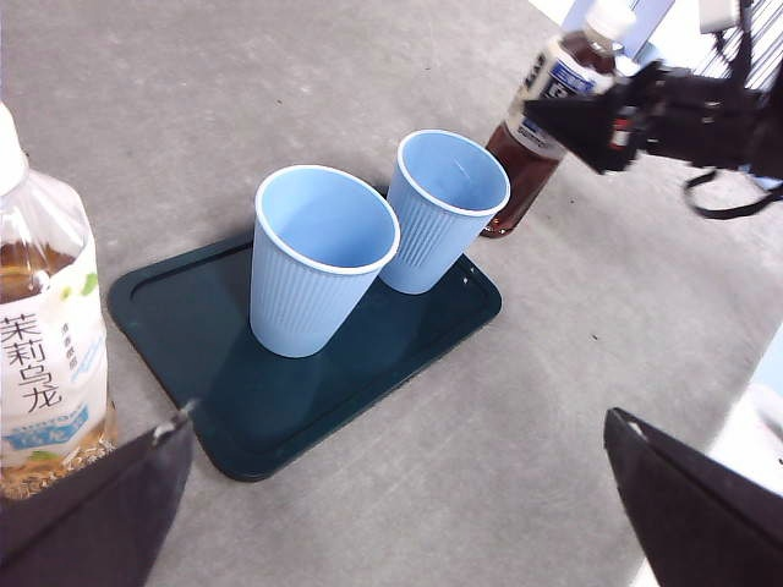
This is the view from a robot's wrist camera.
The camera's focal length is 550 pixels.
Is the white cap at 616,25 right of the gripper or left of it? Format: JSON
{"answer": "right"}

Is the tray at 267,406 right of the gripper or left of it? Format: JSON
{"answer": "left"}

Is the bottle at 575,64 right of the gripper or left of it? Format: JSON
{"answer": "right"}

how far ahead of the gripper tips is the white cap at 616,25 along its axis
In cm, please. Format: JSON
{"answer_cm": 33.0}

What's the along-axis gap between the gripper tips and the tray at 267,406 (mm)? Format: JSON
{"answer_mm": 199}

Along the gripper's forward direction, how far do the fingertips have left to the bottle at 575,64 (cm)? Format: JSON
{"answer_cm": 33.7}

